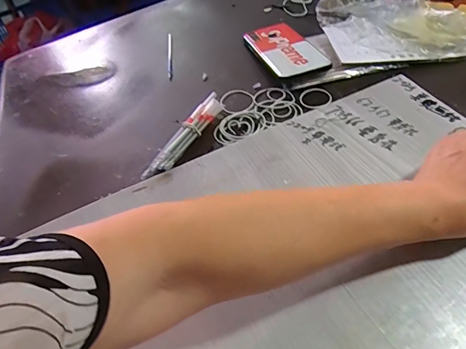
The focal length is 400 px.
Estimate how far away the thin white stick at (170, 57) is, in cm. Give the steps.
Opposite edges: (169, 33), (169, 80)
Physical size ≈ 7.2 cm
Size in the image = 80 − 33 = 47 px
Depth = focal length × physical size ÷ size in the image = 400 × 7.2 ÷ 47 = 61.3 cm
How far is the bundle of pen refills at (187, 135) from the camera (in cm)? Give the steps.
Opposite edges: (217, 95), (141, 179)
Physical size ≈ 13.6 cm
Size in the image = √((217 − 141)² + (179 − 95)²) = 113 px
Depth = focal length × physical size ÷ size in the image = 400 × 13.6 ÷ 113 = 48.1 cm
